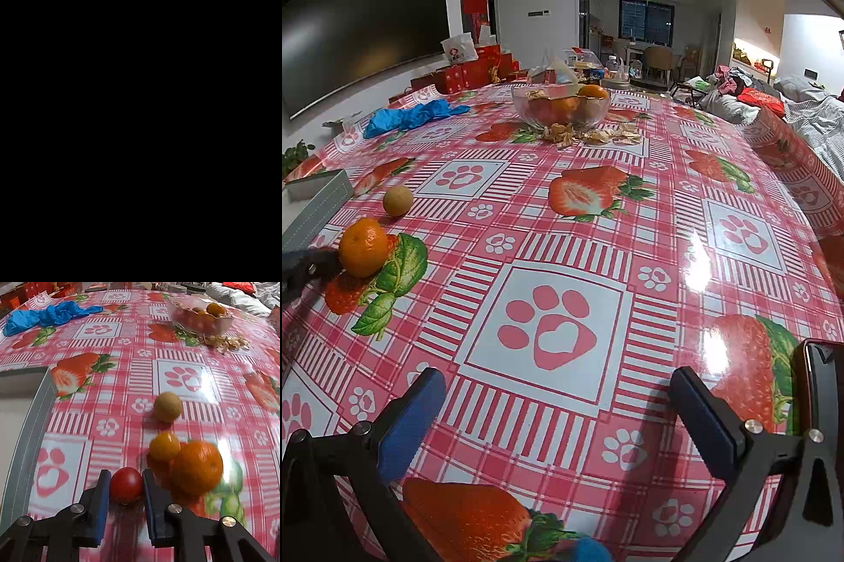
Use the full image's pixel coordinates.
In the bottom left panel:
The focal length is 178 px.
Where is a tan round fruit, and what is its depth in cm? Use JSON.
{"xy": [167, 407], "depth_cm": 14.4}
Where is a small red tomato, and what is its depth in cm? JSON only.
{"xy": [126, 488], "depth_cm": 10.6}
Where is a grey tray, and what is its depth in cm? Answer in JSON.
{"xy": [26, 440], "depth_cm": 12.0}
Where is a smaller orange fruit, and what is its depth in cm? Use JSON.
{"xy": [164, 446], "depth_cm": 12.5}
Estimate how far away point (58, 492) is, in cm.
12.4
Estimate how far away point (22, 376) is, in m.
0.16
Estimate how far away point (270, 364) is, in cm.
22.9
